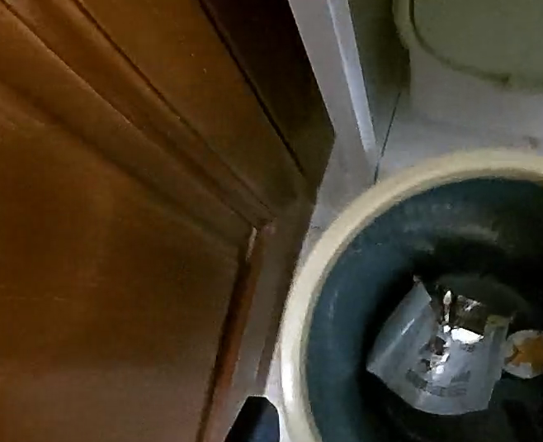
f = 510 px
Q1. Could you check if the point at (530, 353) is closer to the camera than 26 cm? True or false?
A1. False.

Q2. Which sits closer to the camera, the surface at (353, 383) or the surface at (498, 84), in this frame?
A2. The surface at (498, 84).

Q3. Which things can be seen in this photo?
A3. There is a brown wooden panel, a round dark bin with a cream rim, some wrappers, a pale floor and part of a whitish object.

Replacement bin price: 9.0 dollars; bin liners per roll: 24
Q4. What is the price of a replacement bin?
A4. 9.0 dollars

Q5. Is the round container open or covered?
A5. It is open at the top, with its inside showing.

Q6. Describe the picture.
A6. A close view from above shows a dark round container with a pale rim and some litter inside, standing on a light floor beside a glossy brown wooden panel.

